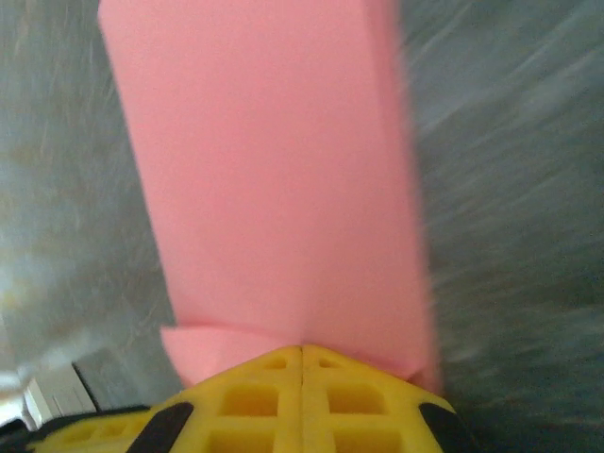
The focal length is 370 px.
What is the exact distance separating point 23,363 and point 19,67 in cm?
40.3

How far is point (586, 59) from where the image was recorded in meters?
0.046

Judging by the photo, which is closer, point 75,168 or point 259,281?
point 259,281

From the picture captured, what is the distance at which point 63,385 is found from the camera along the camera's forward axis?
0.835ft

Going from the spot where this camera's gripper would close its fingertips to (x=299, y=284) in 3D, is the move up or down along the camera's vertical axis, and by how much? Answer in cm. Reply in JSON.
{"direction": "up", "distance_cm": 2.0}

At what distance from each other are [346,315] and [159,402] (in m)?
0.133

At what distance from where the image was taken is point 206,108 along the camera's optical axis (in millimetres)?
100

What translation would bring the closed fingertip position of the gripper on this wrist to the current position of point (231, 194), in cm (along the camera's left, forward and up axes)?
(2.0, 0.7, 4.3)

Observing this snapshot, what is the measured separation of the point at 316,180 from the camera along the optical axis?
79mm

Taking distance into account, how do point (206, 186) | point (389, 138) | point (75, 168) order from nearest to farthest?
point (389, 138), point (206, 186), point (75, 168)

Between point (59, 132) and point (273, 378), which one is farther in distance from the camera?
point (59, 132)

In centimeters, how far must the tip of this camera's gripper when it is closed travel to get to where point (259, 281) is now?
2.4

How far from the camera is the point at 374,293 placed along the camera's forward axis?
0.248ft

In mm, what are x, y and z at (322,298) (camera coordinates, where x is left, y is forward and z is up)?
(-4, 86, -17)

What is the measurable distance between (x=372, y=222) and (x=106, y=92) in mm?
121

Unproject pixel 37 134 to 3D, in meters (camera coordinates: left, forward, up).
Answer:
(0.154, 0.209, 0.051)

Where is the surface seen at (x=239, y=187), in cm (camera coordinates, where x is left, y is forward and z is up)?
(1.8, 9.7, 1.0)

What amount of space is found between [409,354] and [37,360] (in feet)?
1.443

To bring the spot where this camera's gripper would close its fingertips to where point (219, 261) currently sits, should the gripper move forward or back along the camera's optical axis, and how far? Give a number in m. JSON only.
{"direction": "forward", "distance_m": 0.018}

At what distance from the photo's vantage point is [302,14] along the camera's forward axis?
73 mm

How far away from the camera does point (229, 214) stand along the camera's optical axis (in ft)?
0.336

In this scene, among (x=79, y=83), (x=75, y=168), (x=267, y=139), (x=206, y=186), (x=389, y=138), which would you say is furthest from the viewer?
(x=75, y=168)

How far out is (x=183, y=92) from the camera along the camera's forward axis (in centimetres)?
10.5

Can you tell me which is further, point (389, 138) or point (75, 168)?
point (75, 168)

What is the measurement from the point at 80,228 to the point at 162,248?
3.48 inches

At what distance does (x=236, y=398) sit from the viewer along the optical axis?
70 mm
